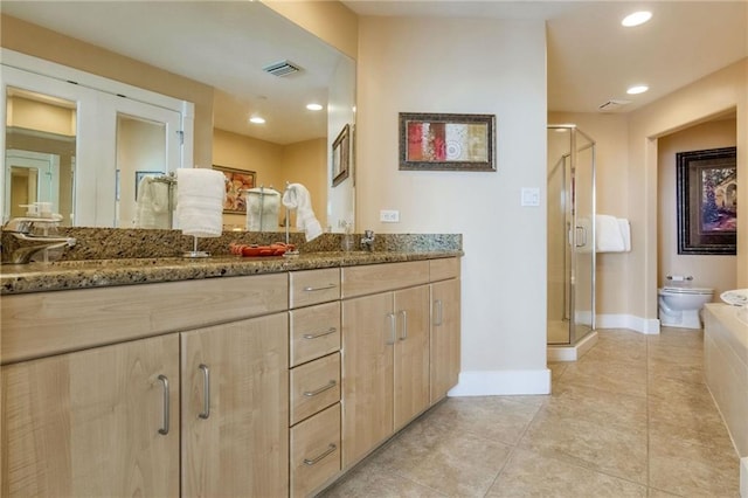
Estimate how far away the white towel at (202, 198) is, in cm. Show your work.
Edge pixels: (199, 168), (199, 237)
Actual size ≈ 25.0 cm
Apparent size = 237 - 168 = 69 px
Focal length ≈ 380 px
Depth = focal length × actual size / apparent size = 380 × 25.0 / 69 = 137.7 cm
